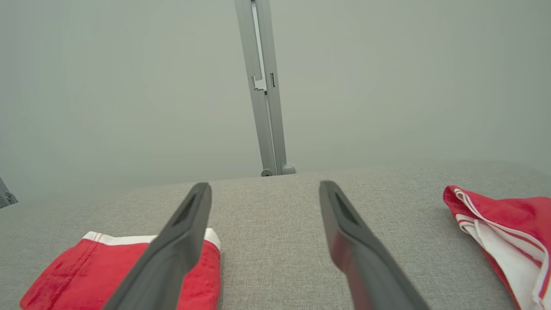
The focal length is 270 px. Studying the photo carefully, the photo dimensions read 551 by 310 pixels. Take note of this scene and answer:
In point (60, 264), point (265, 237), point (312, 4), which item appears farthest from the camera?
point (312, 4)

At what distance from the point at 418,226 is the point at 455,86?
420 millimetres

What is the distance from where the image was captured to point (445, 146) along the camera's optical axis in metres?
0.655

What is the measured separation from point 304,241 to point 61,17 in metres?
0.708

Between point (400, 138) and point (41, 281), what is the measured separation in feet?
2.237

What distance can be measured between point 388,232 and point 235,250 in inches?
6.88

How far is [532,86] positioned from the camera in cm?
58.3

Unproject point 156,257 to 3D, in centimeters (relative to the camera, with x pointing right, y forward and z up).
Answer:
(-3.3, 7.0, -2.8)

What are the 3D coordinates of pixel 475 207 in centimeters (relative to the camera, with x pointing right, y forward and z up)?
(20.9, 29.3, -5.5)

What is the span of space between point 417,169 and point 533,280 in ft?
0.775

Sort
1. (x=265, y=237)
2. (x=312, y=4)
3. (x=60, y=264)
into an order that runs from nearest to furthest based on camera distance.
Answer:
(x=60, y=264), (x=265, y=237), (x=312, y=4)

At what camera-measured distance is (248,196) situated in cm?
41.4

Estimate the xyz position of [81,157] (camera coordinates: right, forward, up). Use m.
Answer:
(-0.571, 0.746, -0.006)

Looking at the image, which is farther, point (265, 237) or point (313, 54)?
point (313, 54)

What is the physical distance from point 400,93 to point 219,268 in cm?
54.1

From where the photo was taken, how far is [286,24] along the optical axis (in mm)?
565

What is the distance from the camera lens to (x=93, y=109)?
677mm

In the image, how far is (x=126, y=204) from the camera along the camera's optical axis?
43.1cm

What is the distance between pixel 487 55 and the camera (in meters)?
0.568

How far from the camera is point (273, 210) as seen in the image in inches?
14.54

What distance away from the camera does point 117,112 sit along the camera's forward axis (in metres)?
0.676

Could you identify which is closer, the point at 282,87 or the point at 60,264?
the point at 60,264

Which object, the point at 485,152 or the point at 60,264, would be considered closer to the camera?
the point at 60,264
